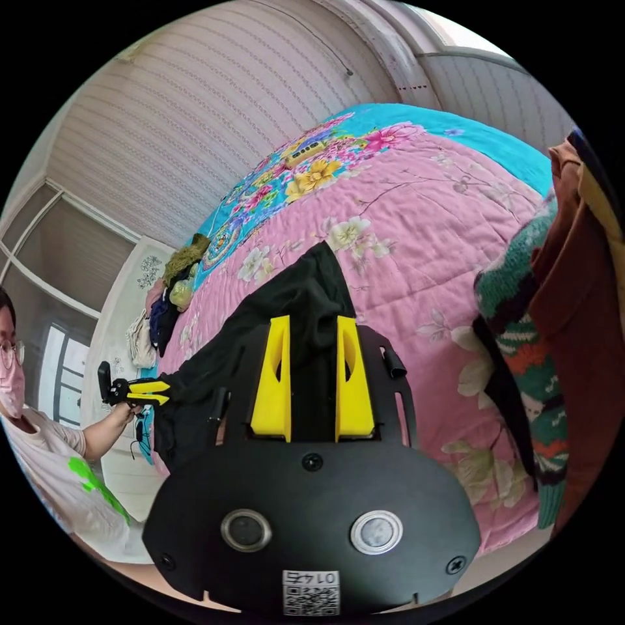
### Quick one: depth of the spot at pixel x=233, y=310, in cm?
The camera is 44.6 centimetres from the spot at pixel x=233, y=310.

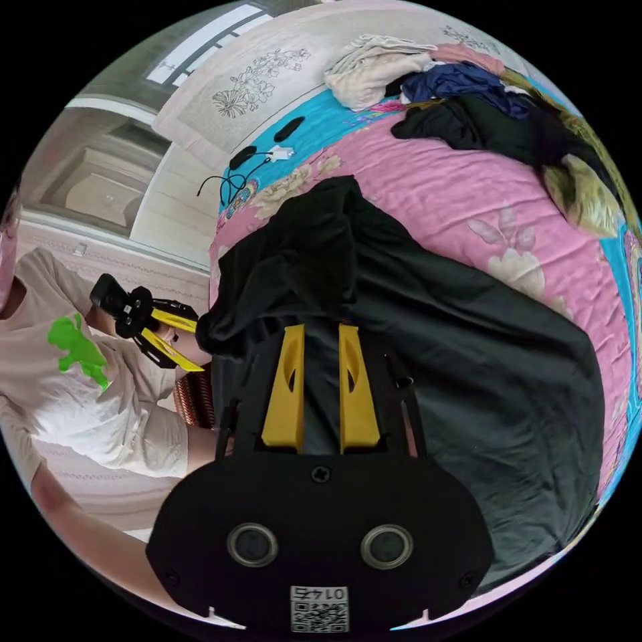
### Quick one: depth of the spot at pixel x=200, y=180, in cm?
The camera is 80.2 centimetres from the spot at pixel x=200, y=180.

